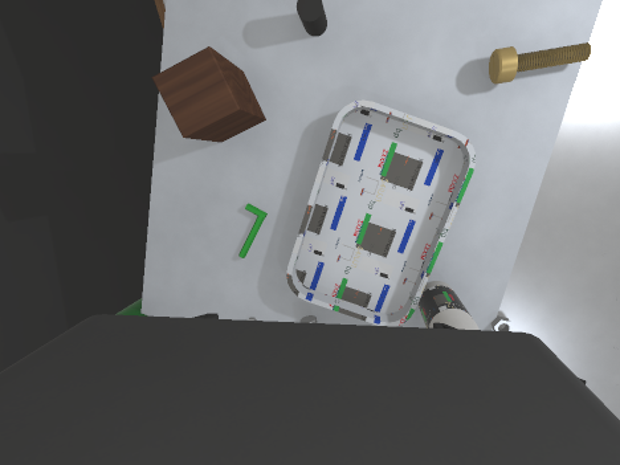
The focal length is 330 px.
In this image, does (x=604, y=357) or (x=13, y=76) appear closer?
(x=604, y=357)

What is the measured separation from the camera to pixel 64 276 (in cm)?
58.9

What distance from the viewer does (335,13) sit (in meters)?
0.327

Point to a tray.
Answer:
(379, 212)

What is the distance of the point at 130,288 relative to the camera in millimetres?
718

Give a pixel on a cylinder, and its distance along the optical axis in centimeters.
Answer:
[311, 13], 29.7 centimeters

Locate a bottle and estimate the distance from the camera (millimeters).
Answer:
(444, 308), 300 millimeters

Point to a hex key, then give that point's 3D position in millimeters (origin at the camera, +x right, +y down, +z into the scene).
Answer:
(253, 229), at (-59, -3, 381)

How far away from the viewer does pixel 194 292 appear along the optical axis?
1.370 ft

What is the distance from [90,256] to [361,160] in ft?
1.784

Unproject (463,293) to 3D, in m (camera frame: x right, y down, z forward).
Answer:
(0.178, 0.070, 0.364)

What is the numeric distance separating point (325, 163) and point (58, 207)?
1.666 feet

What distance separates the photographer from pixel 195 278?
41.3 centimetres

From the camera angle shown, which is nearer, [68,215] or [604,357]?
[604,357]

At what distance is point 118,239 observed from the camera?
71.6 cm

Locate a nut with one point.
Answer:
[501, 321]

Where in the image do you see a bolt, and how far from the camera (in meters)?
[513, 62], 0.282 meters

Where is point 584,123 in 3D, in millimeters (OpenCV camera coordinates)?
(281, -111, 308)

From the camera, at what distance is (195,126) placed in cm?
29.2

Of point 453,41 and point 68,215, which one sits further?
point 68,215

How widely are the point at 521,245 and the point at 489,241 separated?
0.036m

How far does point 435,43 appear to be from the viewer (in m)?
0.316

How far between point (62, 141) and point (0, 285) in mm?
273
